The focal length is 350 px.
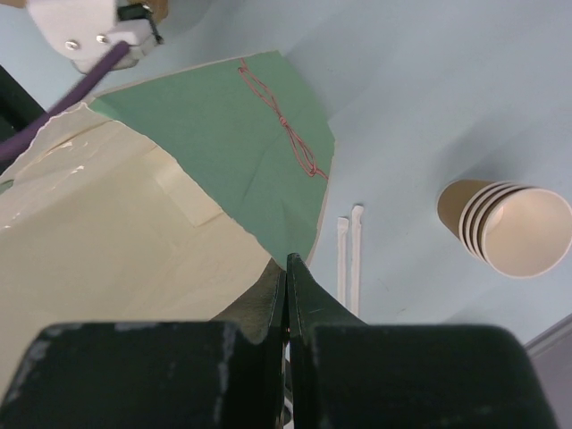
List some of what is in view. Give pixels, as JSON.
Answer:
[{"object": "bag", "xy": [134, 241]}]

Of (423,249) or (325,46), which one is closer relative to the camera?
(325,46)

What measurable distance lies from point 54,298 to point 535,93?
0.53 metres

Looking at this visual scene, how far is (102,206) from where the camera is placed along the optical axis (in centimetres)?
22.8

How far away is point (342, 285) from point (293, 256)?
35.8 cm

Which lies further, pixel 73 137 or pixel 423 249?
pixel 423 249

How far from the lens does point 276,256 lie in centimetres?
12.8

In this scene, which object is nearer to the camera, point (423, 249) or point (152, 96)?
point (152, 96)

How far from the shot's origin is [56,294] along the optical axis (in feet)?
0.68

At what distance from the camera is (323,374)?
32 mm

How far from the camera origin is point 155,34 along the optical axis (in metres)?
0.21

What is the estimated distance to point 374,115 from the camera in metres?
0.42

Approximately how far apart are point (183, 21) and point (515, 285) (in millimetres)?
544

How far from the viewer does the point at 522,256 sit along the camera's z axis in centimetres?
33.8

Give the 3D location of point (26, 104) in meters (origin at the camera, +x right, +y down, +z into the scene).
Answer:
(-0.313, -0.134, 0.410)

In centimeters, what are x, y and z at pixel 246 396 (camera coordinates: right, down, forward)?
(-0.6, 2.4, 4.6)

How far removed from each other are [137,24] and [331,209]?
0.992 feet

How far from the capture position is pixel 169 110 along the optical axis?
0.437ft
